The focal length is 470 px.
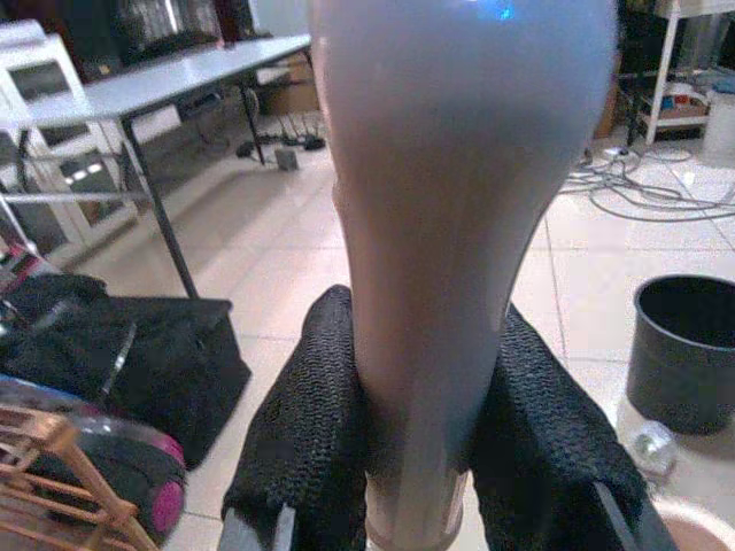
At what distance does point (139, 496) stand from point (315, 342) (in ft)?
3.159

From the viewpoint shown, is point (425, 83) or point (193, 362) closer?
point (425, 83)

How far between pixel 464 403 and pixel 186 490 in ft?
3.581

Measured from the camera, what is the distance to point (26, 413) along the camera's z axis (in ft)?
1.932

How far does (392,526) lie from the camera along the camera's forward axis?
0.284 ft

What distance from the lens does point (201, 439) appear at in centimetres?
103.8

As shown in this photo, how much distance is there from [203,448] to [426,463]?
1.104 meters

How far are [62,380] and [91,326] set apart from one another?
130mm

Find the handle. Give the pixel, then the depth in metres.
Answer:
[459,207], 0.060 metres

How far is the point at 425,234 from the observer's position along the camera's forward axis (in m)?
0.061

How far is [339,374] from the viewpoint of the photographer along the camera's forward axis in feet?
0.212

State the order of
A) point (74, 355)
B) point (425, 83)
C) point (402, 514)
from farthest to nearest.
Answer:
point (74, 355) → point (402, 514) → point (425, 83)

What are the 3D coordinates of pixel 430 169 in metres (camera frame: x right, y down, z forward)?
(0.007, -0.014, 0.058)

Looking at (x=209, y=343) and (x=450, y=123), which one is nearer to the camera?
(x=450, y=123)

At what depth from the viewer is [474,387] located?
0.201 feet

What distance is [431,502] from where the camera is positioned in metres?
0.079

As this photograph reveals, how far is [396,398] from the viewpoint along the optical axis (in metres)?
0.061

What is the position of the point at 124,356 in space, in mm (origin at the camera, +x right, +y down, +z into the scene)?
(-473, 149, 900)
